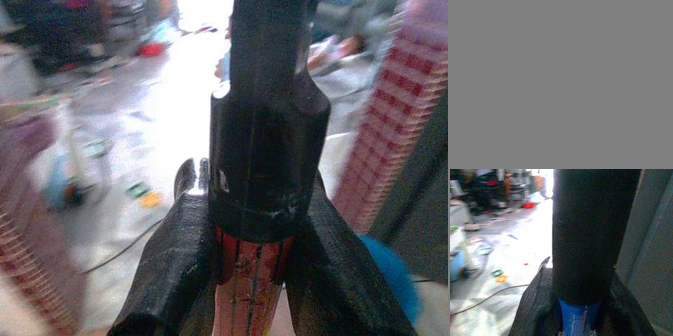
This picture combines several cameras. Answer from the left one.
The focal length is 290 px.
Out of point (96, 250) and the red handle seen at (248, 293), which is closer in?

The red handle seen at (248, 293) is the nearer one.

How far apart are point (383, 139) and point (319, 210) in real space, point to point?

That's roughly 77.5 cm.

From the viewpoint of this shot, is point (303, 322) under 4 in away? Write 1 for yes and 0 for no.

1

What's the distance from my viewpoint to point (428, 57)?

Maybe 58.4 cm.

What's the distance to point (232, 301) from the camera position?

Around 8.2 cm.

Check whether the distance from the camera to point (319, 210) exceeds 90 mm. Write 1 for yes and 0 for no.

0

